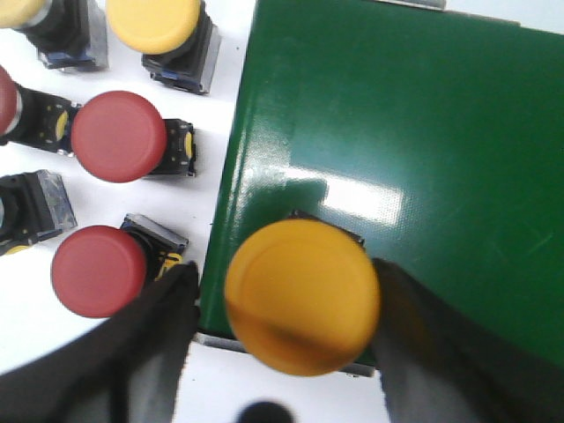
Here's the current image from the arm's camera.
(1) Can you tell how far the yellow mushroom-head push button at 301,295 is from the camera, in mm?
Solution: 103 millimeters
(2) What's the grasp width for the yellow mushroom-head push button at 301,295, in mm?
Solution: 38 millimeters
